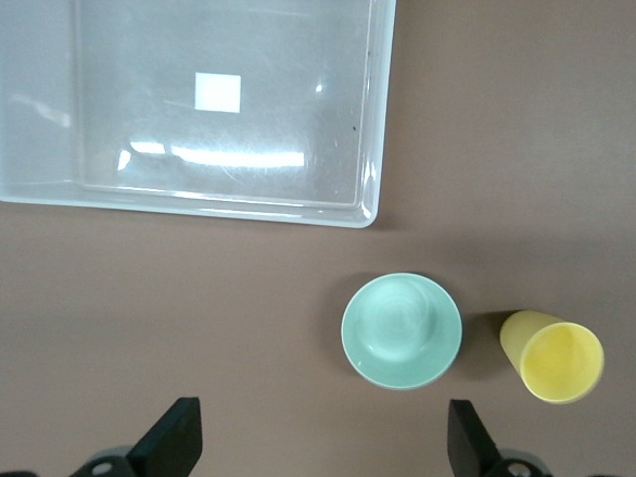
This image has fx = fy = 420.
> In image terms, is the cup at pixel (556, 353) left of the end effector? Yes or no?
no
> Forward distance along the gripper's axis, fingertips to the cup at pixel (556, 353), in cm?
~25.6cm
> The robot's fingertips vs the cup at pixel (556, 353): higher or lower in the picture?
lower
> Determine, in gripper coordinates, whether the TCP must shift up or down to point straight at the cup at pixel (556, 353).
down
